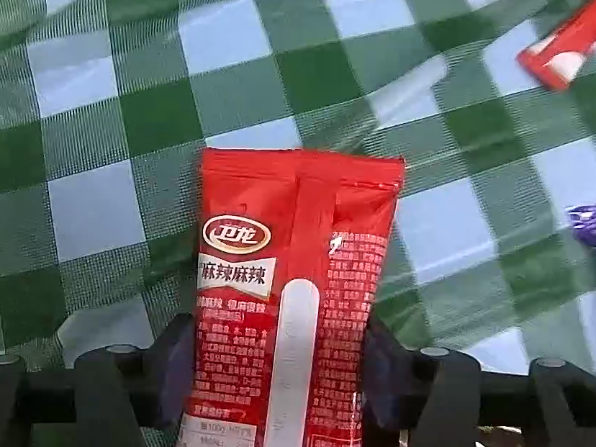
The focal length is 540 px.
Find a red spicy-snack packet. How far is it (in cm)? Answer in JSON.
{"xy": [293, 227], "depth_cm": 14.3}
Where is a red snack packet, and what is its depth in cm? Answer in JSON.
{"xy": [553, 58], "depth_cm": 19.3}
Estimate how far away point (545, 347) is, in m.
0.164
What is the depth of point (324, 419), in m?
0.134
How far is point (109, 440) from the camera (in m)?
0.068
